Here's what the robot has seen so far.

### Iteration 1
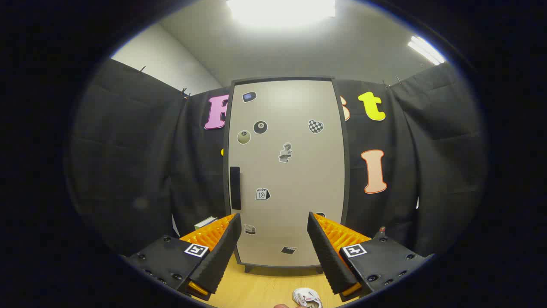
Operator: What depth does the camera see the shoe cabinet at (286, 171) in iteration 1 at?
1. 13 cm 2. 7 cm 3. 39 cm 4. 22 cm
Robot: 3

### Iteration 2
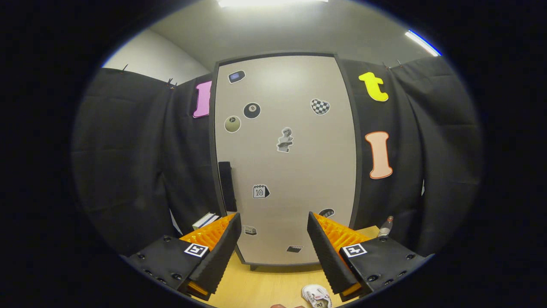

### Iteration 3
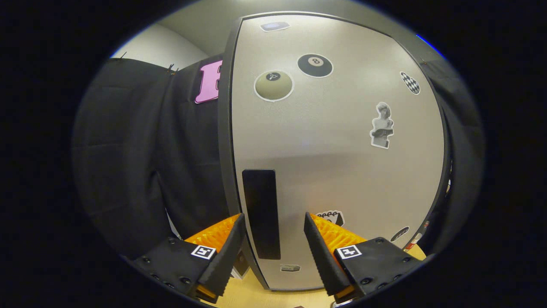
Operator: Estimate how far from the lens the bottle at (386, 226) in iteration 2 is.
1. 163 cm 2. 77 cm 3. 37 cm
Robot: 3
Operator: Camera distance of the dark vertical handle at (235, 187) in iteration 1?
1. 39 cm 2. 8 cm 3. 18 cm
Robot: 1

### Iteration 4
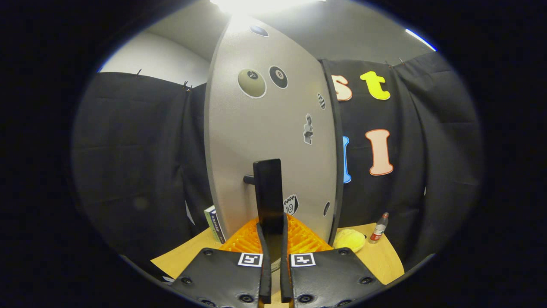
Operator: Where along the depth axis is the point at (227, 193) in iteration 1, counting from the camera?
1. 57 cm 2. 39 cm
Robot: 2
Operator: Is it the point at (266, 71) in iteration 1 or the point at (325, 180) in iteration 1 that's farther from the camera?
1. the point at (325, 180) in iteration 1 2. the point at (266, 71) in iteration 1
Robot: 2
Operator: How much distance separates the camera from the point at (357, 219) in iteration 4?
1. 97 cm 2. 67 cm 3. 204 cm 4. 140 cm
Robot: 2
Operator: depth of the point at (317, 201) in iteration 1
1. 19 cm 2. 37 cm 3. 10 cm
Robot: 2
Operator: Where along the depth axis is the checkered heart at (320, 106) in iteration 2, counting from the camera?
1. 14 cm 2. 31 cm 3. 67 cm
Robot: 2
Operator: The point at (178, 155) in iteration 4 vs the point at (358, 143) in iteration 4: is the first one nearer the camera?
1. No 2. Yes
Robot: 1
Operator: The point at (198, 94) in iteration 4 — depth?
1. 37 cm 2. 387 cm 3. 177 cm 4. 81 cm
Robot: 4
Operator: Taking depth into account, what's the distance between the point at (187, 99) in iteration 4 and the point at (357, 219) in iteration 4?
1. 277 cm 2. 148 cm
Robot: 2
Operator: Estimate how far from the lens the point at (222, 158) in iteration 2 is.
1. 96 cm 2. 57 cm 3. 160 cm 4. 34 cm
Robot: 4
